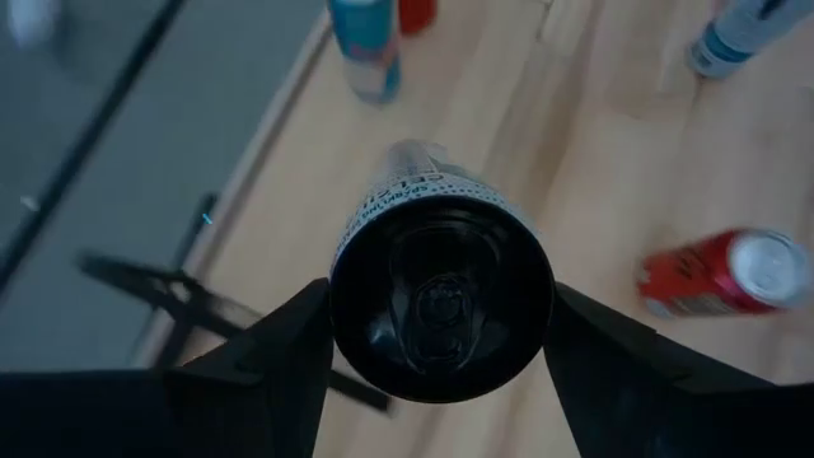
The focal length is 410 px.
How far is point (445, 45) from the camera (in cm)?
41.9
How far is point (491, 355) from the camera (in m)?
0.10
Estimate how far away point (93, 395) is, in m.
0.03
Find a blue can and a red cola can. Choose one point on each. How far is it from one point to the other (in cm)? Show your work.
Blue can: at (358, 26), depth ≈ 29.6 cm
Red cola can: at (739, 272), depth ≈ 28.5 cm
Offset across the image ≈ 32.2 cm
Depth offset = 29.6 - 28.5 = 1.1 cm
Distance = √(offset across the image² + depth offset²) = √(32.2² + 1.1²) = 32.2 cm
